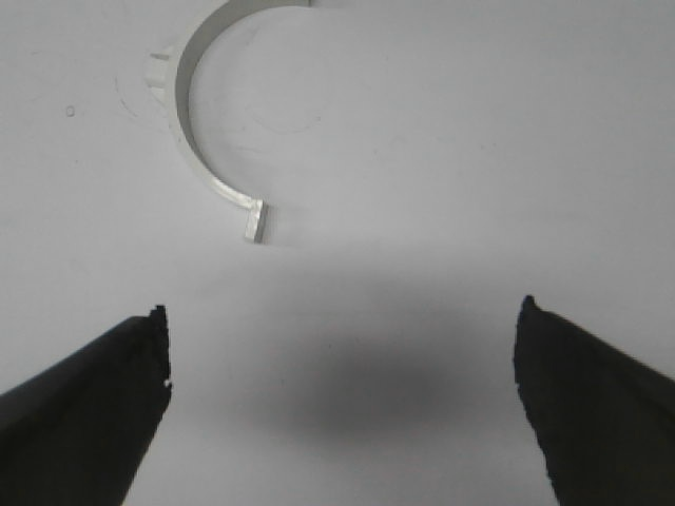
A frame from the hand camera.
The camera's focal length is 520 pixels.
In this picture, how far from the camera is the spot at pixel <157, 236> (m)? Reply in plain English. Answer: The camera is separated from the spot at pixel <157, 236> by 0.271 meters.
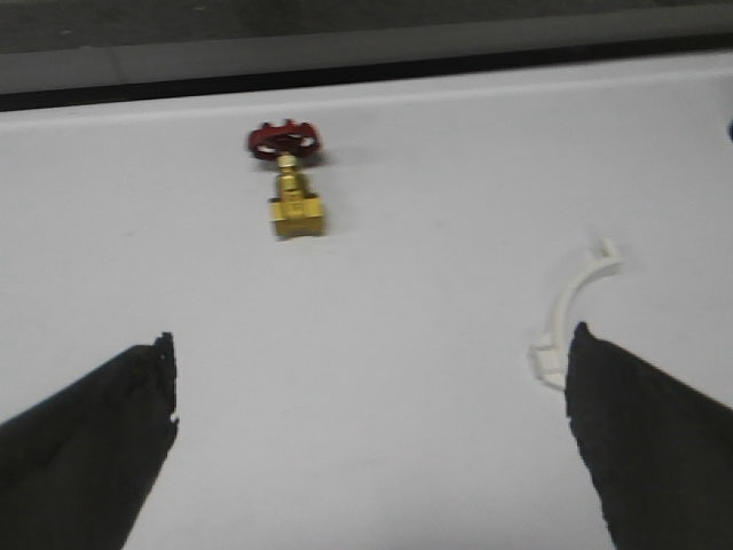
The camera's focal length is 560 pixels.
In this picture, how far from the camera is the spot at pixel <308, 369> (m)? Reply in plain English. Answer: The camera is separated from the spot at pixel <308, 369> by 0.346 meters.
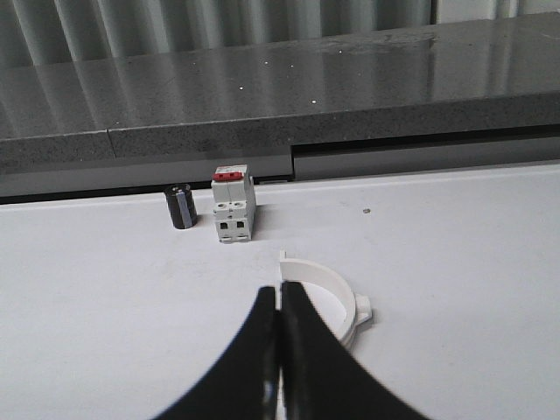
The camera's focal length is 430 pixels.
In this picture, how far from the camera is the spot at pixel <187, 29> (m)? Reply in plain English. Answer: The camera is separated from the spot at pixel <187, 29> by 1.066 meters.
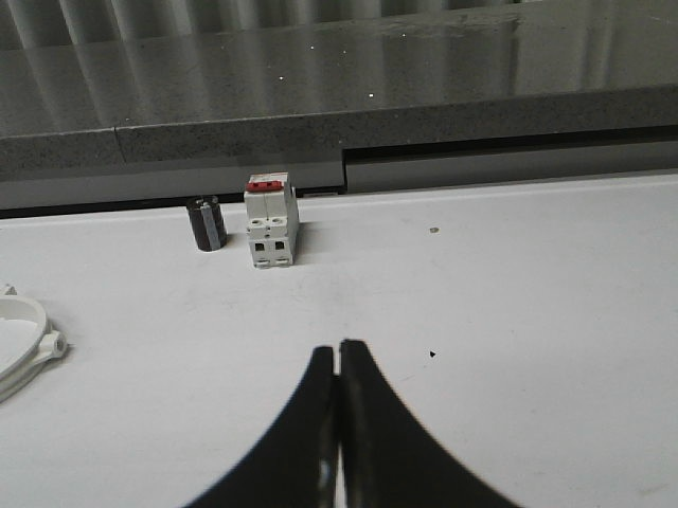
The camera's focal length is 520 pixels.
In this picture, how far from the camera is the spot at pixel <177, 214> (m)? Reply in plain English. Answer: The camera is separated from the spot at pixel <177, 214> by 0.565 meters.
